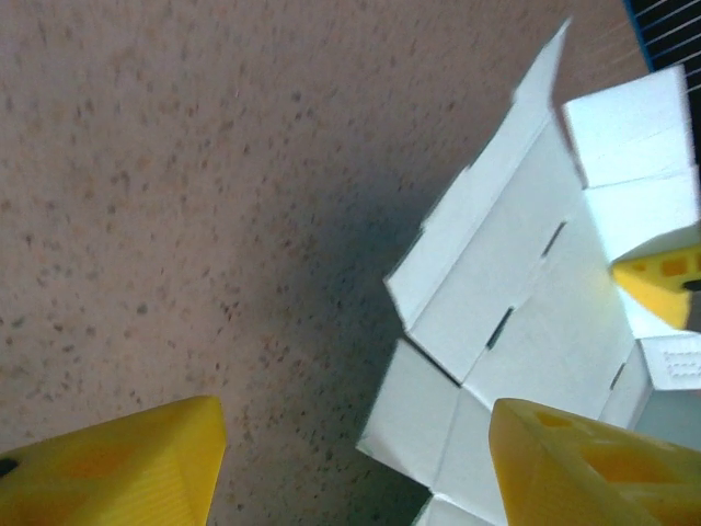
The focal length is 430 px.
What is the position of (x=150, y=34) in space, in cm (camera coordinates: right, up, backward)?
(-7.3, 8.3, -15.4)

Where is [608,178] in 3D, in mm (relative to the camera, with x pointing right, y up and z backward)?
(106, 35, -174)

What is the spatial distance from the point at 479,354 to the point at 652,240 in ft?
0.349

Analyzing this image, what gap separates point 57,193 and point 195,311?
55 mm

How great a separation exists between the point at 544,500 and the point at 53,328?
5.15 inches

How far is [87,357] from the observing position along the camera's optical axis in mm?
126

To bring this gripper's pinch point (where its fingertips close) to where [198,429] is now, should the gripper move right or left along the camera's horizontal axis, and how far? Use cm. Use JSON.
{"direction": "left", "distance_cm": 3.0}

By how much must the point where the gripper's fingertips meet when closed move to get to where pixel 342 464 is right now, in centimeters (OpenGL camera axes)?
(-0.5, -4.7, -7.7)

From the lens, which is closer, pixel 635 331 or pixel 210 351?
pixel 210 351

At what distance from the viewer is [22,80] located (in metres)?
0.128

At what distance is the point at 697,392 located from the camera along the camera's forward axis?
272 millimetres

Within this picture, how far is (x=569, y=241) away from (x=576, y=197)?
2.0 cm

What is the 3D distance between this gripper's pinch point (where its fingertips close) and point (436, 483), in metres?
0.072

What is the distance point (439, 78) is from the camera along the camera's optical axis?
0.826 ft

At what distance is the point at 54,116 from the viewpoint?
0.131 m

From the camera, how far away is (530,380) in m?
0.193

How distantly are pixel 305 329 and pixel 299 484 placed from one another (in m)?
0.058

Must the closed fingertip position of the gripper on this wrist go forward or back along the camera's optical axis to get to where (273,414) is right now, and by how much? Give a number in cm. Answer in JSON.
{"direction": "forward", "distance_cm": 6.4}

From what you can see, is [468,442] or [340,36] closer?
[468,442]

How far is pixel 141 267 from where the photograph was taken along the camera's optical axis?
0.139 m

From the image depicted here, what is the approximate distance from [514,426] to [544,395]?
0.466ft

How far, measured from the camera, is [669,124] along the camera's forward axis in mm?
149

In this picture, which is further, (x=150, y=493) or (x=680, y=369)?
(x=680, y=369)

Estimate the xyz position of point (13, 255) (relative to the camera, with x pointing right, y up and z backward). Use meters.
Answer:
(-0.096, 0.002, -0.120)

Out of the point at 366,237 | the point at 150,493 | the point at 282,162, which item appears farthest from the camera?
the point at 366,237

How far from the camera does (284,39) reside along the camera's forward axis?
189mm

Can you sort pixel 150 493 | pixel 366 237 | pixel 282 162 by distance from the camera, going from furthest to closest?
pixel 366 237 → pixel 282 162 → pixel 150 493
